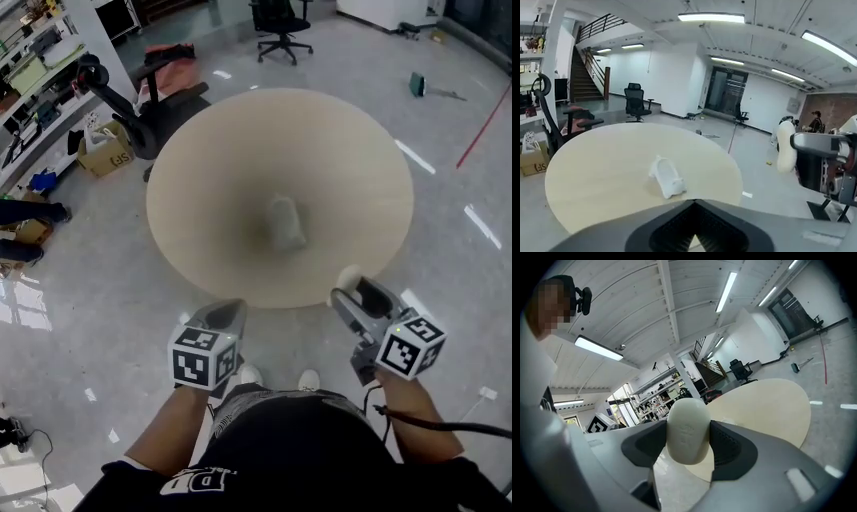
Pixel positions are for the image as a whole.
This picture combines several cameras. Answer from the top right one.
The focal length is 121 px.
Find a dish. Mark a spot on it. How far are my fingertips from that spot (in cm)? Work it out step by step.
Where the fingertips would meet: pixel (697, 198), depth ~ 11.0 cm
Dish: pixel (667, 178), depth ~ 40.0 cm
Ahead = object depth - fingertip depth = 40.0 - 11.0 = 29.0 cm
Right of the fingertips ~ -8.1 cm
Down from the fingertips ~ 6.8 cm
Total distance = sqrt(ahead**2 + right**2 + down**2) = sqrt(29.0**2 + (-8.1)**2 + 6.8**2) = 30.9 cm
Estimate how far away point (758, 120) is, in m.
5.313
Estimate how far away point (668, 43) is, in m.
3.556
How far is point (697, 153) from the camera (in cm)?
70.3
